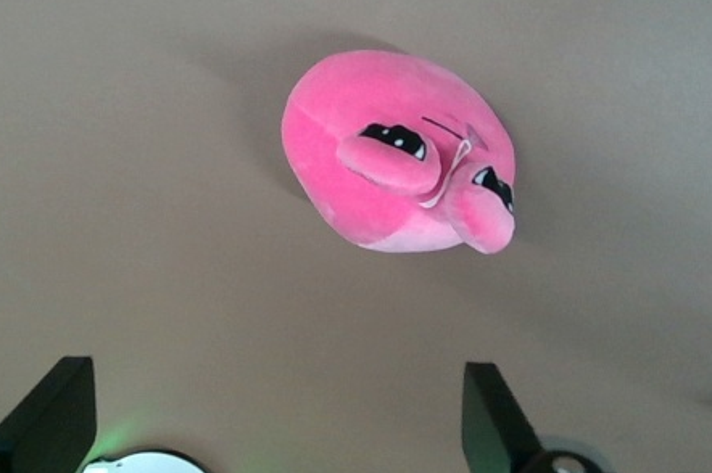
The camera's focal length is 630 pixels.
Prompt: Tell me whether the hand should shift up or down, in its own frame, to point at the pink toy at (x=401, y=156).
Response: up

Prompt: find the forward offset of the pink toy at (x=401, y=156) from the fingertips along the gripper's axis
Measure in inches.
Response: 8.4

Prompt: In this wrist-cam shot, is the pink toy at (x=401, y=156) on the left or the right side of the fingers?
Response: right

